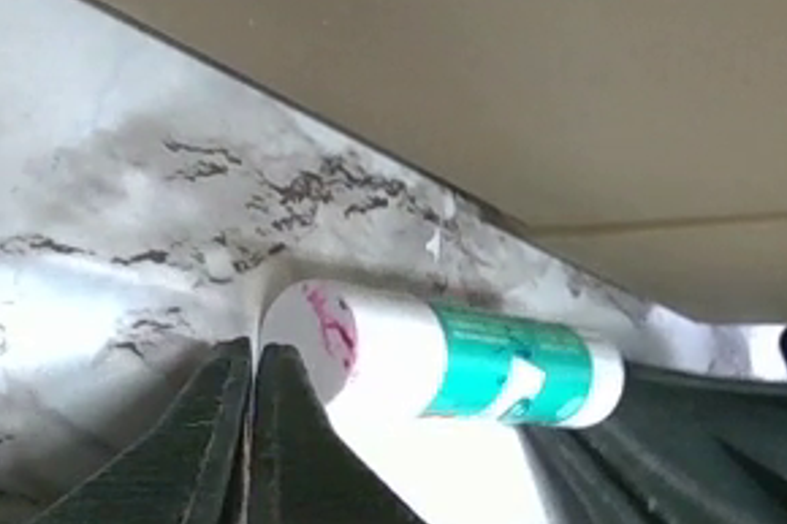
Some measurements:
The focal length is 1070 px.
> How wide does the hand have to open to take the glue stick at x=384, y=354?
Just about 0.017 meters.
